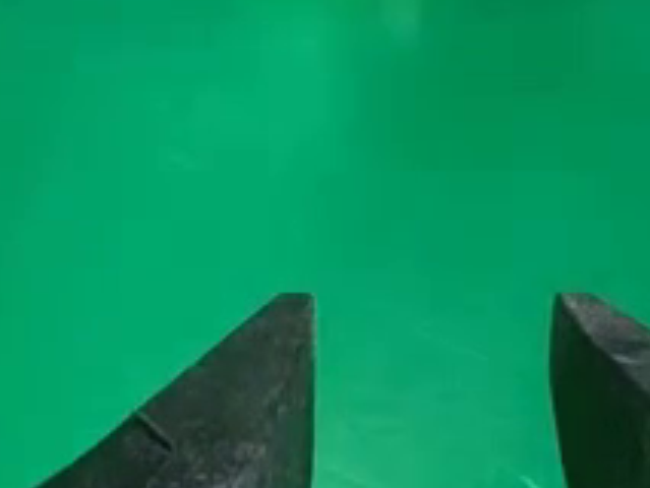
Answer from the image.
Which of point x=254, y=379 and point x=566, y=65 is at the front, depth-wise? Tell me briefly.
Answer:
Point x=254, y=379, it seems.
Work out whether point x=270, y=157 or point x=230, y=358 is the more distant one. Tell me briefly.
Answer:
Point x=270, y=157, by depth.
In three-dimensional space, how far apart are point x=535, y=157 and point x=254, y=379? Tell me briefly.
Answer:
~291 millimeters
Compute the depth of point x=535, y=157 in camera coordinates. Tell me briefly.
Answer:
Its depth is about 359 millimeters.
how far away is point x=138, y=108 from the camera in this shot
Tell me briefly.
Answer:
About 385 millimeters from the camera.
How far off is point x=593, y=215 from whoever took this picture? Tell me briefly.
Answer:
343 millimeters, roughly.
